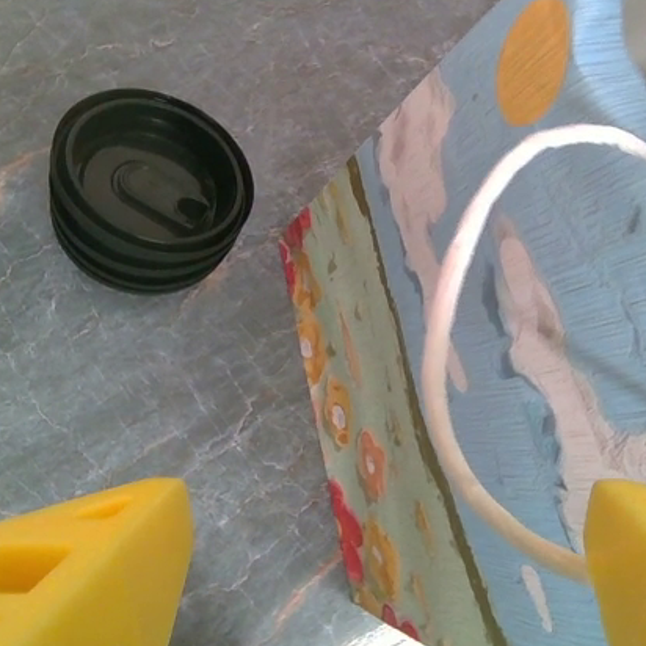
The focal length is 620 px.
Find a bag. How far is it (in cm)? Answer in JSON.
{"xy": [612, 348], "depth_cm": 15.1}
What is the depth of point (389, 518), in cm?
27.8
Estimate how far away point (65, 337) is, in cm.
30.0
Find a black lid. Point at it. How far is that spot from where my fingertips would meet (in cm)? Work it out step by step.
Where the fingertips would meet: at (387, 507), depth ≈ 9.4 cm
Black lid: at (152, 190), depth ≈ 29.2 cm
Ahead = object depth - fingertip depth = 29.2 - 9.4 = 19.8 cm
Right of the fingertips ≈ -10.9 cm
Down from the fingertips ≈ -7.7 cm
Total distance = sqrt(ahead^2 + right^2 + down^2) = sqrt(19.8^2 + (-10.9)^2 + (-7.7)^2) = 23.9 cm
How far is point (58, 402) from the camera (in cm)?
29.3
